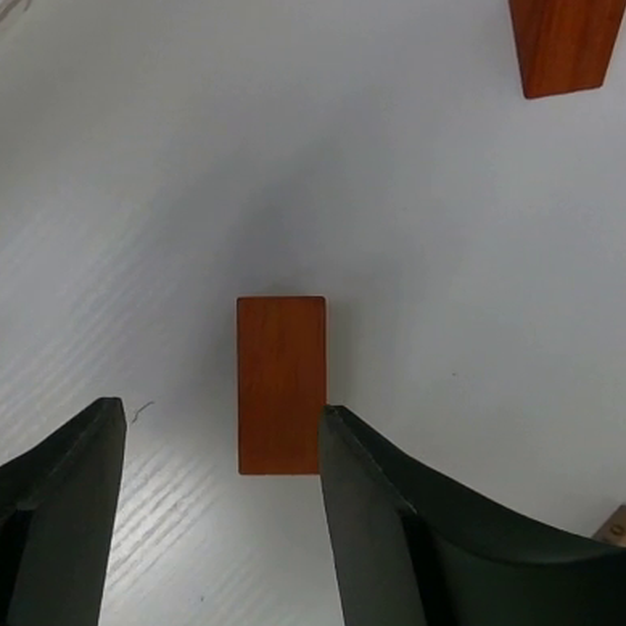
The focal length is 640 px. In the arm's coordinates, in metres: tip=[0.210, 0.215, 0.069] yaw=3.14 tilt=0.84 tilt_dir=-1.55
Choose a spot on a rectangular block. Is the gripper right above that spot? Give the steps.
Rectangular block: at (280, 382)
Going straight down, the gripper lands at: (224, 390)
Error right in the image ≈ 0.020 m
Error up in the image ≈ 0.005 m
Image right, in the arm's axes = (cos(yaw), sin(yaw)) = (cos(3.14), sin(3.14)) = (-1.000, 0.002)
Image up, in the arm's axes = (-sin(yaw), cos(yaw)) = (-0.002, -1.000)
Move = error right × image right + error up × image up = 0.020 × (-1.000, 0.002) + 0.005 × (-0.002, -1.000) = (-0.020, -0.005) m
Target = tip + move = (0.210, 0.215) + (-0.020, -0.005) = (0.190, 0.210) m
Distance to move = √((-0.020)² + (-0.005)²) = 0.021 m
Lined up (within 0.02 m)? 0.021 ≥ 0.02, so no
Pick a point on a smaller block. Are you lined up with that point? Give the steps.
Smaller block: at (573, 16)
Going straight down, the gripper lands at: (224, 390)
Error right in the image ≈ 0.122 m
Error up in the image ≈ 0.128 m
Image right, in the arm's axes = (cos(yaw), sin(yaw)) = (cos(3.14), sin(3.14)) = (-1.000, 0.002)
Image up, in the arm's axes = (-sin(yaw), cos(yaw)) = (-0.002, -1.000)
Move = error right × image right + error up × image up = 0.122 × (-1.000, 0.002) + 0.128 × (-0.002, -1.000) = (-0.122, -0.128) m
Target = tip + move = (0.210, 0.215) + (-0.122, -0.128) = (0.088, 0.087) m
Distance to move = √((-0.122)² + (-0.128)²) = 0.177 m
Lined up (within 0.02 m)? 0.177 ≥ 0.02, so no
